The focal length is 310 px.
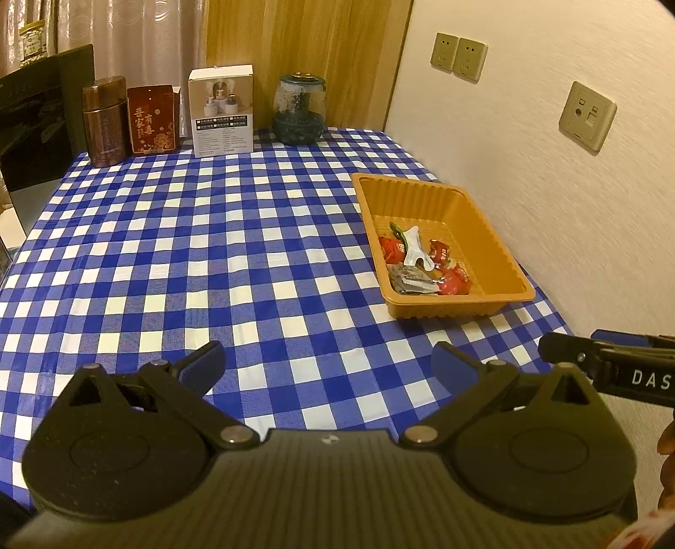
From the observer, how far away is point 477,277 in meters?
0.44

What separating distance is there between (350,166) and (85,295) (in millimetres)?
555

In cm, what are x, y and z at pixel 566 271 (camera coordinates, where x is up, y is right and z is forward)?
(-0.8, 37.8, 39.3)

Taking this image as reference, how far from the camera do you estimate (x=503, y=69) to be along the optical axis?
1.407 ft

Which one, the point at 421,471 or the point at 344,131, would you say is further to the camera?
the point at 344,131

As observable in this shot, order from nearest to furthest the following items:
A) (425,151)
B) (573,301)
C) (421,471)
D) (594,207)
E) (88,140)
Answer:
(421,471), (594,207), (573,301), (88,140), (425,151)

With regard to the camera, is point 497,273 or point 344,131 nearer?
point 497,273

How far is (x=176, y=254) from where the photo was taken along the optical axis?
0.40m

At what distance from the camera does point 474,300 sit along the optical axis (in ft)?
1.06

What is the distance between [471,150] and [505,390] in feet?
2.00

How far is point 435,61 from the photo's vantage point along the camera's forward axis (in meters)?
0.59

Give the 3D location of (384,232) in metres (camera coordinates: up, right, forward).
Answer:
(0.054, 0.090, 0.495)

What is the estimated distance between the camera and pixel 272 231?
1.523 ft

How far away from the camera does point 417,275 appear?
339 mm

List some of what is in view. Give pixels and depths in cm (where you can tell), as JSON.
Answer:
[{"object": "dark screen", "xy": [38, 122]}, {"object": "grey packet", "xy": [411, 280], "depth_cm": 31.9}, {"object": "white box", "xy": [221, 112], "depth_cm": 56.3}, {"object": "brown canister", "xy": [105, 120], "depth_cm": 48.9}, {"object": "white wrapper", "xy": [415, 251], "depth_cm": 43.1}, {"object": "red box", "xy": [152, 118], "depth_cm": 54.4}]

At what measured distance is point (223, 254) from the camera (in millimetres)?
417

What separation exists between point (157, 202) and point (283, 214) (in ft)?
0.74

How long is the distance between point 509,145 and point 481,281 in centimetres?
26.0
